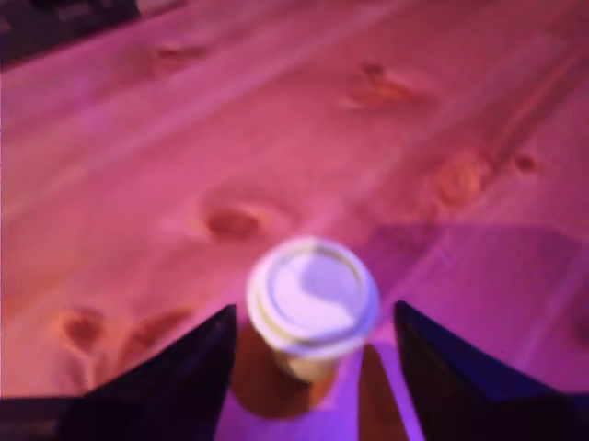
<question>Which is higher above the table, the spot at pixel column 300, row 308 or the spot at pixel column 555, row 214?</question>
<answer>the spot at pixel column 300, row 308</answer>
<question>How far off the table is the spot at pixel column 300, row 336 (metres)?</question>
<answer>0.041m</answer>
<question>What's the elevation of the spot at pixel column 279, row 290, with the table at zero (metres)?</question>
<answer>0.041m</answer>
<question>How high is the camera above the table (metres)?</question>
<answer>0.139m</answer>
